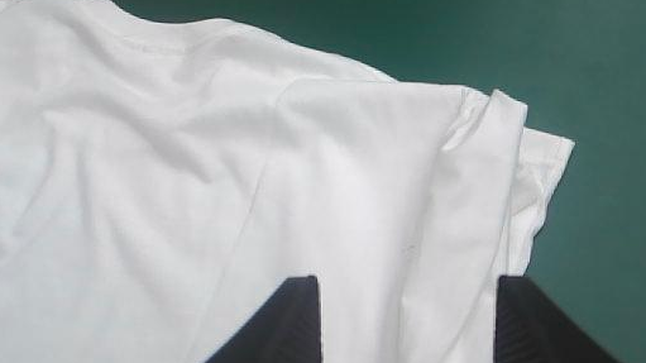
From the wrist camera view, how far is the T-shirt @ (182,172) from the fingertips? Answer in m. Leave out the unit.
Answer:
0.328
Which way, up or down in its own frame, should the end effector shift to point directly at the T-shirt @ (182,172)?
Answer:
down
